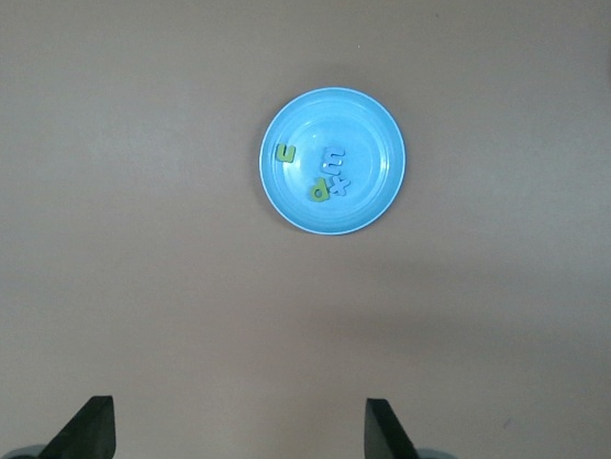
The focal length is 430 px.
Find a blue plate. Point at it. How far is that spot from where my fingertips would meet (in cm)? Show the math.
Where the fingertips would meet: pixel (239, 422), depth: about 16.4 cm
Blue plate: pixel (332, 152), depth: about 60.3 cm
Ahead = object depth - fingertip depth = 60.3 - 16.4 = 43.9 cm
Right of the fingertips: about 10.4 cm
Down from the fingertips: about -21.6 cm
Total distance = sqrt(ahead^2 + right^2 + down^2) = sqrt(43.9^2 + 10.4^2 + (-21.6)^2) = 50.0 cm
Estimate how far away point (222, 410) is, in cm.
67.9
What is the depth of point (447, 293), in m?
0.63
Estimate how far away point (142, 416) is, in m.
0.69
